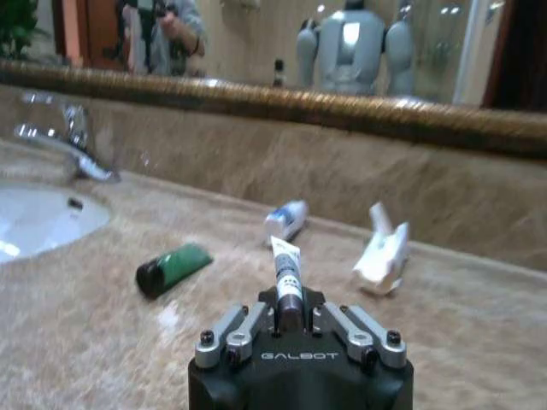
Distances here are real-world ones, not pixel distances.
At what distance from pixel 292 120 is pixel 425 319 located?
0.338 metres

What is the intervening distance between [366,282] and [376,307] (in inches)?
1.19

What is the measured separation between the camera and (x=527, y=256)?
1.418 feet

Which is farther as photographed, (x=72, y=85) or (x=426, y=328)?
(x=72, y=85)

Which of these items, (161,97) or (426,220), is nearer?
(426,220)

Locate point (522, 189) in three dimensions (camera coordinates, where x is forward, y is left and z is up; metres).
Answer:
(0.421, -0.377, 0.024)

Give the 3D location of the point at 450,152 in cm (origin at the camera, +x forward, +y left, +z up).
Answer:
(44.6, -28.2, 7.0)

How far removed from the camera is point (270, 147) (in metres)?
0.545

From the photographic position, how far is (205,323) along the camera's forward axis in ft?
0.857

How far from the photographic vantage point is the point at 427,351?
260 millimetres

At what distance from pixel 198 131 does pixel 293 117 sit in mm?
210

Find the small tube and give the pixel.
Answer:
[286, 276]

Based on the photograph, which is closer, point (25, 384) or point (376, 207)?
point (25, 384)

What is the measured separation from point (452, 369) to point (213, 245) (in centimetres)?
30.1

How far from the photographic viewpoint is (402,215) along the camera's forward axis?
1.583ft

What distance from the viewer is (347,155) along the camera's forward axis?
0.499 metres

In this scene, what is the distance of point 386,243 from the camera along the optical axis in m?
0.394

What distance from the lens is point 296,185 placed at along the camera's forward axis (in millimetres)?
539
